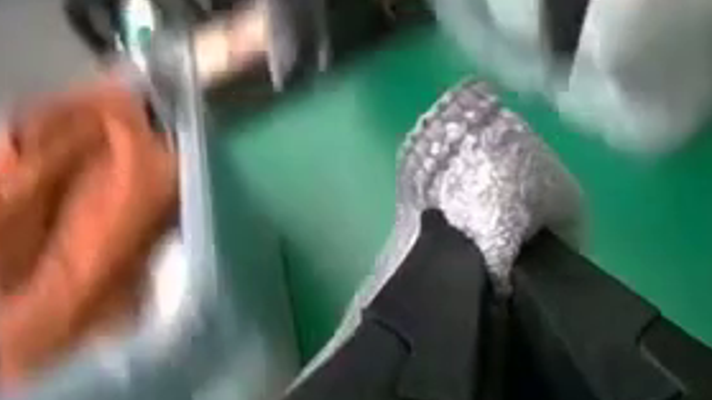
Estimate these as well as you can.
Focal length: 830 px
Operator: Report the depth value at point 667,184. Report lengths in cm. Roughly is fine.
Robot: 47 cm
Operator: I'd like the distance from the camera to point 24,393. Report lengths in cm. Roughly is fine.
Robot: 36 cm
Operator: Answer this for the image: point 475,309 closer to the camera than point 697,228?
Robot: Yep
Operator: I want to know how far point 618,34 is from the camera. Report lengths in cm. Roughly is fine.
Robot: 41 cm
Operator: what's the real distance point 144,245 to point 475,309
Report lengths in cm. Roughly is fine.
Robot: 38 cm
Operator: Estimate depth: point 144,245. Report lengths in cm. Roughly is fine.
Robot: 44 cm
